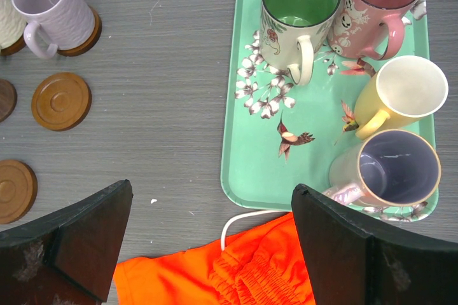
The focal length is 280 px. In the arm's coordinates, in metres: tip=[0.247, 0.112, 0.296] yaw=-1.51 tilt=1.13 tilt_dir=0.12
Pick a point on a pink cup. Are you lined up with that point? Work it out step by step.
Pink cup: at (358, 33)
Going straight down, the gripper lands at: (235, 213)
Offset right in the picture ≈ 0.183 m
Offset up in the picture ≈ 0.243 m
Picture right, in the arm's axes = (cos(yaw), sin(yaw)) = (cos(-1.51), sin(-1.51)) = (0.061, -0.998)
Picture up, in the arm's axes = (-sin(yaw), cos(yaw)) = (0.998, 0.061)
Move = offset right × picture right + offset up × picture up = 0.183 × (0.061, -0.998) + 0.243 × (0.998, 0.061) = (0.254, -0.168) m
Target = tip + move = (0.247, 0.112) + (0.254, -0.168) = (0.501, -0.056) m
Distance to move = √(0.254² + (-0.168)²) = 0.305 m
Lined up (within 0.02 m)? 0.305 ≥ 0.02, so no
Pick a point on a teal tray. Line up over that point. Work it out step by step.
Teal tray: at (261, 177)
Going straight down, the gripper lands at: (235, 213)
Offset right in the picture ≈ 0.041 m
Offset up in the picture ≈ 0.055 m
Picture right, in the arm's axes = (cos(yaw), sin(yaw)) = (cos(-1.51), sin(-1.51)) = (0.061, -0.998)
Picture up, in the arm's axes = (-sin(yaw), cos(yaw)) = (0.998, 0.061)
Move = offset right × picture right + offset up × picture up = 0.041 × (0.061, -0.998) + 0.055 × (0.998, 0.061) = (0.057, -0.038) m
Target = tip + move = (0.247, 0.112) + (0.057, -0.038) = (0.304, 0.074) m
Distance to move = √(0.057² + (-0.038)²) = 0.069 m
Lined up before the move (within 0.02 m)? 0.069 ≥ 0.02, so no
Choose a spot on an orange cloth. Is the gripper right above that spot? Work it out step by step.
Orange cloth: at (253, 274)
Going straight down, the gripper lands at: (235, 213)
Offset right in the picture ≈ 0.024 m
Offset up in the picture ≈ -0.079 m
Picture right, in the arm's axes = (cos(yaw), sin(yaw)) = (cos(-1.51), sin(-1.51)) = (0.061, -0.998)
Picture up, in the arm's axes = (-sin(yaw), cos(yaw)) = (0.998, 0.061)
Move = offset right × picture right + offset up × picture up = 0.024 × (0.061, -0.998) + (-0.079) × (0.998, 0.061) = (-0.077, -0.029) m
Target = tip + move = (0.247, 0.112) + (-0.077, -0.029) = (0.170, 0.083) m
Distance to move = √((-0.077)² + (-0.029)²) = 0.082 m
Lined up (within 0.02 m)? 0.082 ≥ 0.02, so no
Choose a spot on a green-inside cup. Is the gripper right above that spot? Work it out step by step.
Green-inside cup: at (298, 13)
Going straight down, the gripper lands at: (235, 213)
Offset right in the picture ≈ 0.110 m
Offset up in the picture ≈ 0.309 m
Picture right, in the arm's axes = (cos(yaw), sin(yaw)) = (cos(-1.51), sin(-1.51)) = (0.061, -0.998)
Picture up, in the arm's axes = (-sin(yaw), cos(yaw)) = (0.998, 0.061)
Move = offset right × picture right + offset up × picture up = 0.110 × (0.061, -0.998) + 0.309 × (0.998, 0.061) = (0.315, -0.091) m
Target = tip + move = (0.247, 0.112) + (0.315, -0.091) = (0.562, 0.021) m
Distance to move = √(0.315² + (-0.091)²) = 0.328 m
Lined up (within 0.02 m)? 0.328 ≥ 0.02, so no
